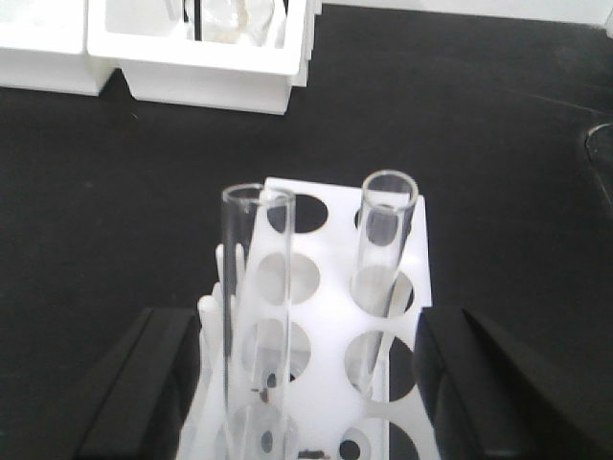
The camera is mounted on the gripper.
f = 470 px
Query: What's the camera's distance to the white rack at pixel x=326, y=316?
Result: 6.4 inches.
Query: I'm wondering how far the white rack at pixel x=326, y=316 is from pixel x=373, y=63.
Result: 13.6 inches.
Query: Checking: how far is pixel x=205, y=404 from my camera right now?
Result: 5.5 inches.
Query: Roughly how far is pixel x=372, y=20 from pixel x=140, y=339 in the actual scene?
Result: 19.2 inches.
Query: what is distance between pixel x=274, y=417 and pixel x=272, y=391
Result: 0.3 inches.
